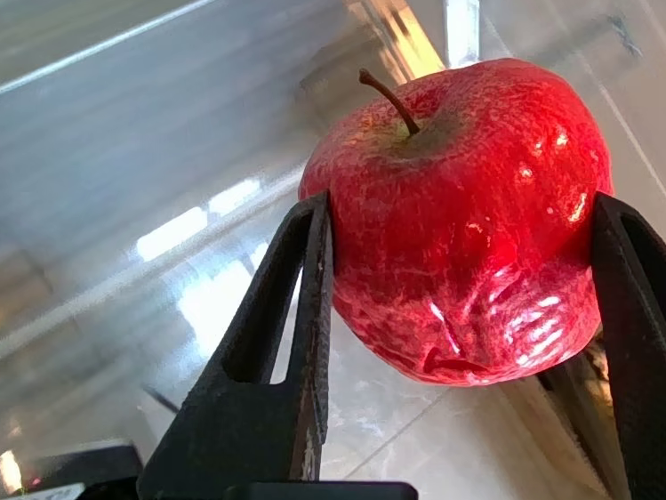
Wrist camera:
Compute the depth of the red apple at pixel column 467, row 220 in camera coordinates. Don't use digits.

one hundred five millimetres

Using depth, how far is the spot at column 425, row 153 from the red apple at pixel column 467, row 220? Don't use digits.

eighteen millimetres

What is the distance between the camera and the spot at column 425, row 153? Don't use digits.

one hundred fifteen millimetres

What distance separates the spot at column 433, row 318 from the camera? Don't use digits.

one hundred thirteen millimetres

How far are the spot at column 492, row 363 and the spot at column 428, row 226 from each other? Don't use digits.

thirty-four millimetres

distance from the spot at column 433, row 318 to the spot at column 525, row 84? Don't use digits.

fifty-four millimetres

